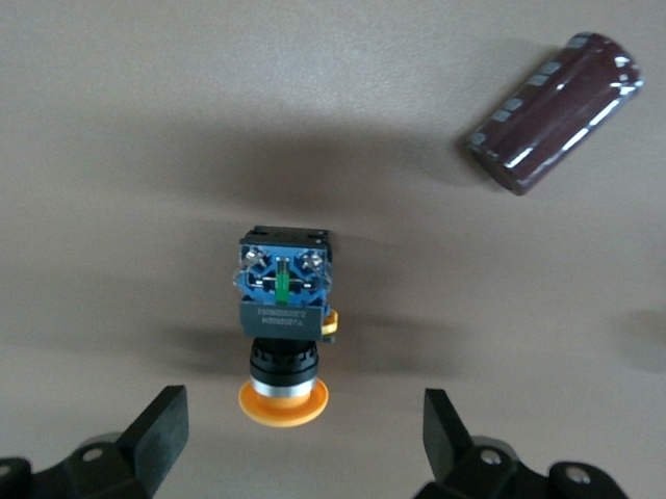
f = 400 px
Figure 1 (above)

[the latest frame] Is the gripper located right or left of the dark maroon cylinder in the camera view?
left
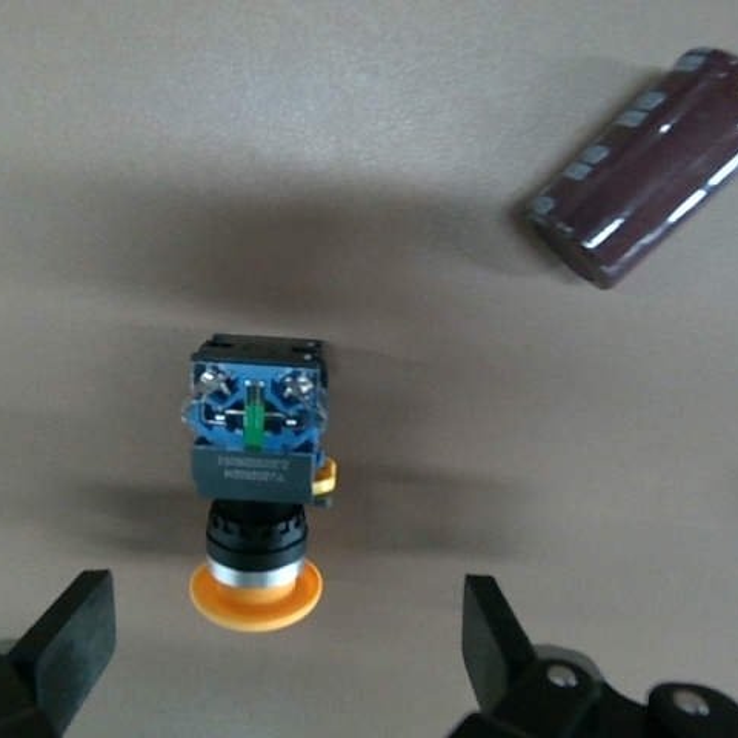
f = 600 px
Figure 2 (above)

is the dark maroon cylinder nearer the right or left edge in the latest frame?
right
